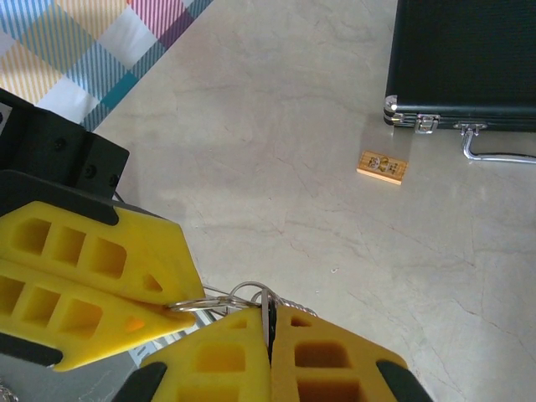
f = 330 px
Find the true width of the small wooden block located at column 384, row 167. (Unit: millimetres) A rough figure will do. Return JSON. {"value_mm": 32}
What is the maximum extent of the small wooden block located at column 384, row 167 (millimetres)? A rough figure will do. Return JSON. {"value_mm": 59}
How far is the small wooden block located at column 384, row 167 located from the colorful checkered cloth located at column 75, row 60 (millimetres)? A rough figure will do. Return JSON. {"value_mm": 568}
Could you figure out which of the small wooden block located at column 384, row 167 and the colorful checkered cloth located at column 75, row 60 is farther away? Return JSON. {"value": "colorful checkered cloth"}
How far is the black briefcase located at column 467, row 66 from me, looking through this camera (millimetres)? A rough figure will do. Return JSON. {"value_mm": 383}
